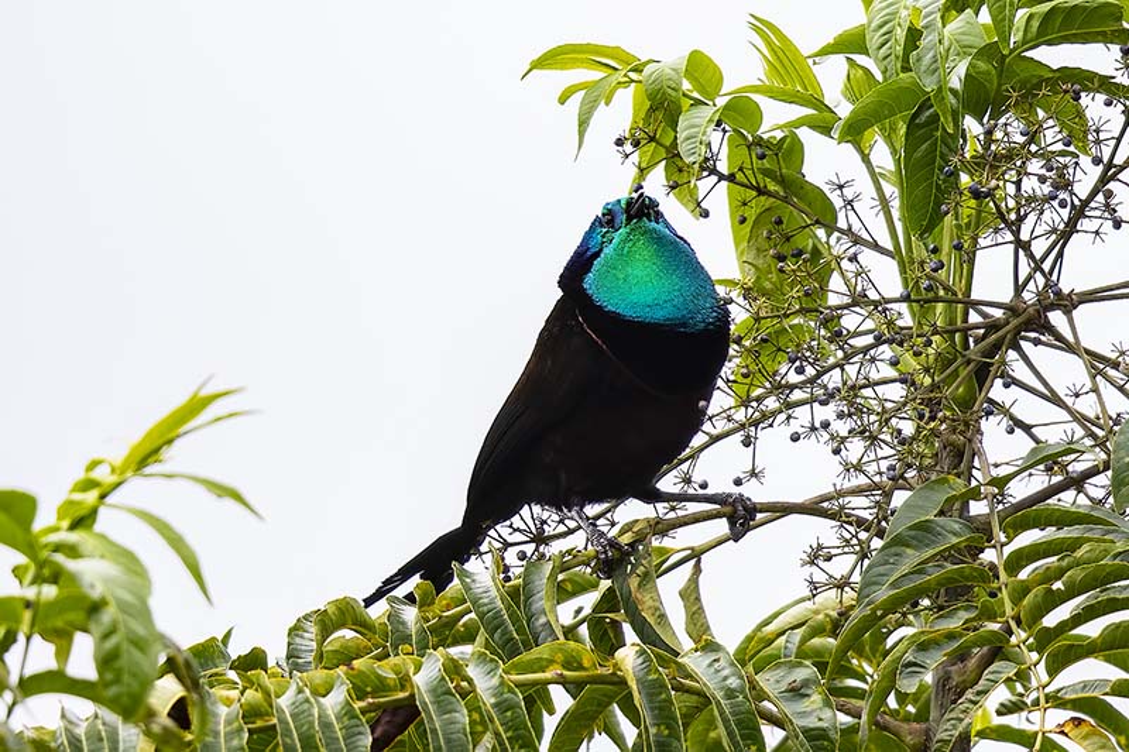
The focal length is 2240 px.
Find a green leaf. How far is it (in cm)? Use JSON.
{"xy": [113, 614], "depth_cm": 134.3}
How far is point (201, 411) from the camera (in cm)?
141.6
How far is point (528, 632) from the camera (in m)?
1.946
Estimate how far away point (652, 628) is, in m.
2.014
